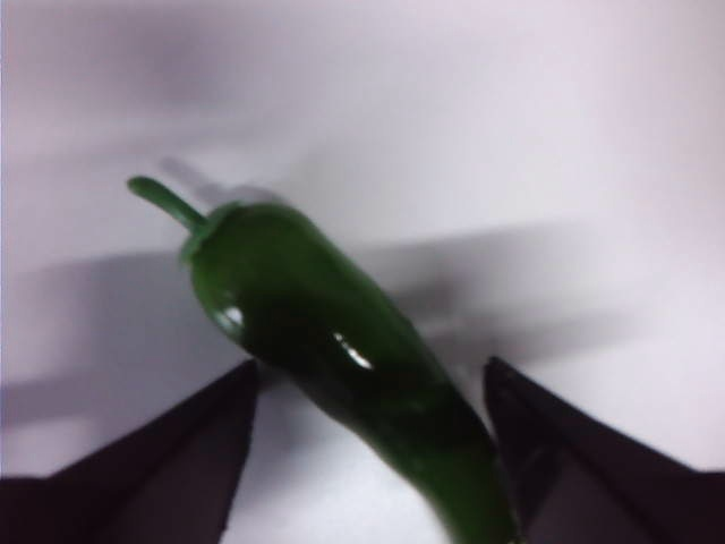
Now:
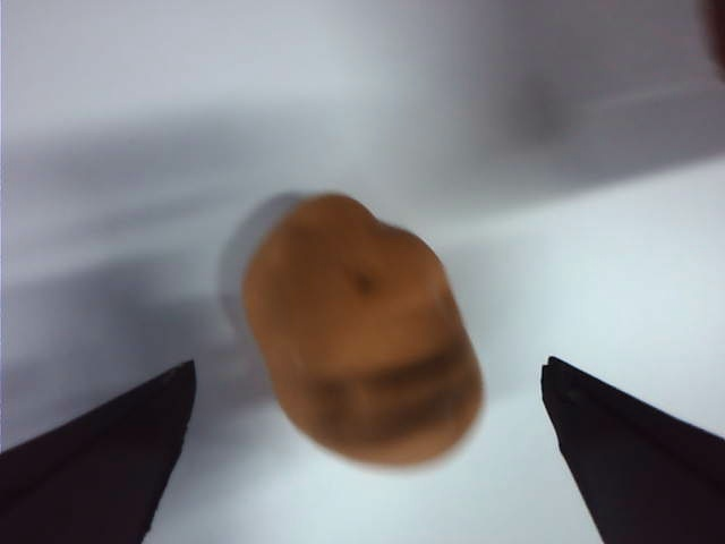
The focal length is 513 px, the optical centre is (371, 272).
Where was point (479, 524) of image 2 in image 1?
out of view
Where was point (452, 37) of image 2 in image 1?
out of view
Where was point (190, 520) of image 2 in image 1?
out of view
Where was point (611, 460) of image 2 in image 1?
on the gripper
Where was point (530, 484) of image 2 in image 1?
out of view
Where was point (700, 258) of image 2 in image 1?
out of view
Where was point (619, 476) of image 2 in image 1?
on the gripper
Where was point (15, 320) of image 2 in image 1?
out of view
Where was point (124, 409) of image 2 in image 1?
on the gripper
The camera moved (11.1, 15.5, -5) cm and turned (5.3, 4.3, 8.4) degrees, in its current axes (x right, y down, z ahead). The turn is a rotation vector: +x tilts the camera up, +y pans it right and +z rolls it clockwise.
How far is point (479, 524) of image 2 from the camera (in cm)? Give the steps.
In image 1: out of view, so can't triangulate
Depth by eye: about 20.8 cm
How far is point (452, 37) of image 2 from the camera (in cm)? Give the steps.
In image 1: out of view, so can't triangulate
Depth by eye: about 22.7 cm
